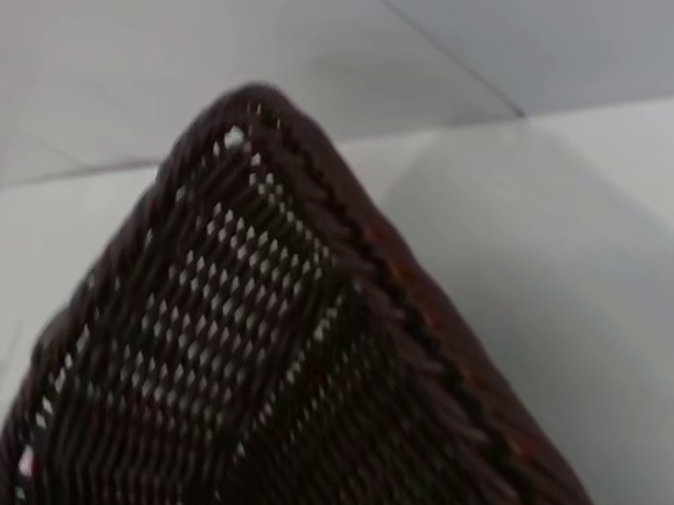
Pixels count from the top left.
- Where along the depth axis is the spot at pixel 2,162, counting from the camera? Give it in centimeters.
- Around 74 centimeters.
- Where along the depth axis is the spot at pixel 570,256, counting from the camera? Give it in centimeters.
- Around 36 centimeters.
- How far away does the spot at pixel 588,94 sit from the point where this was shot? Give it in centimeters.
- Around 37 centimeters.
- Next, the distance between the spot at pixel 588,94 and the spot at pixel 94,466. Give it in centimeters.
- Around 24 centimeters.
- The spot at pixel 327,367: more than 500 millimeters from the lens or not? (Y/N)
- N.
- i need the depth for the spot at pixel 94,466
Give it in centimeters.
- Around 41 centimeters.
